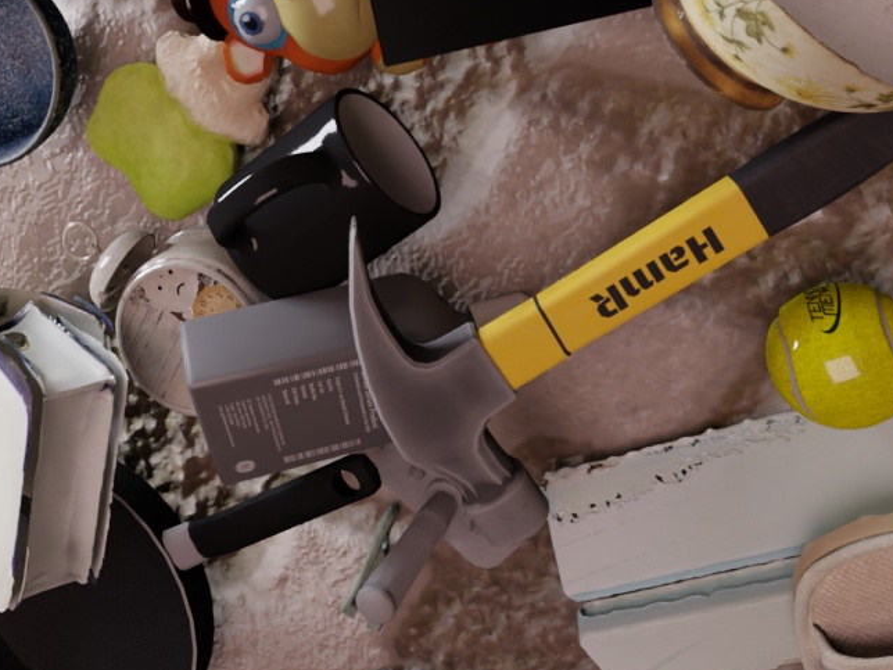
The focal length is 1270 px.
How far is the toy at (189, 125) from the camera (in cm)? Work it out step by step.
Opposite edges: (268, 75), (148, 210)
Real size ≈ 9.7 cm
Size in pixels = √((268 - 148)² + (210 - 75)²) = 181 px
Depth = focal length × real size / size in pixels = 1270 × 9.7 / 181 = 68.1 cm
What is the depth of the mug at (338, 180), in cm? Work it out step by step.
Opposite edges: (238, 269), (411, 133)
Real size ≈ 10.9 cm
Size in pixels = √((411 - 238)² + (269 - 133)²) = 220 px
Depth = focal length × real size / size in pixels = 1270 × 10.9 / 220 = 62.9 cm
